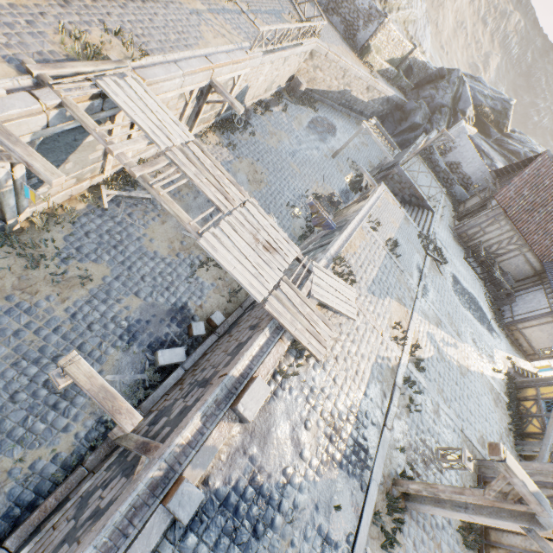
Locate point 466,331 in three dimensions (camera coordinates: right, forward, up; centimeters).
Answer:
(922, 1344, -267)

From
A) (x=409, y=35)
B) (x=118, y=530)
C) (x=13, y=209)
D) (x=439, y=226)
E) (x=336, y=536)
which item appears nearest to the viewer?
(x=118, y=530)

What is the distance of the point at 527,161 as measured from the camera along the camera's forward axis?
18297 mm

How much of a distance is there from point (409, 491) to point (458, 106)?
113 feet

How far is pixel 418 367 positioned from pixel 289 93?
20578 mm

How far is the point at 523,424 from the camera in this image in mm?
11953

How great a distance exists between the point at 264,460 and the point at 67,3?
11871mm

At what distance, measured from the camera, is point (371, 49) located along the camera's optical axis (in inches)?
941

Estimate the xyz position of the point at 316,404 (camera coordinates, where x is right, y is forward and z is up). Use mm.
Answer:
(944, 6496, -3015)

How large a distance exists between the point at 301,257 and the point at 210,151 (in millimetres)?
8069

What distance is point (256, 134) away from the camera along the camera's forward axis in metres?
15.8

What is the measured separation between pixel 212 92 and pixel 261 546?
13072 millimetres

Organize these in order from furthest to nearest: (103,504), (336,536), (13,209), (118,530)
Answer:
(13,209), (336,536), (103,504), (118,530)

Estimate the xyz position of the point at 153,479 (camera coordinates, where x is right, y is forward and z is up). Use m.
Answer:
(-1.85, 4.15, -3.06)

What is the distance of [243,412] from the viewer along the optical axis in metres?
4.99

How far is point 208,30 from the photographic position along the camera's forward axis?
1084cm

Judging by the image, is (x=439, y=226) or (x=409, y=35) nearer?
(x=439, y=226)

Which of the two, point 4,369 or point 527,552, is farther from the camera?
point 527,552

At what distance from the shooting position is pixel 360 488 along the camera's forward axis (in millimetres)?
6254

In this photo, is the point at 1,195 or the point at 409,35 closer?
the point at 1,195

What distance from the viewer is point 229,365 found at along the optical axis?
19.6 feet

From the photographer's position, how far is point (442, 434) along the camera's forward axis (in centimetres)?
891

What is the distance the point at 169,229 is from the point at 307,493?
28.5ft
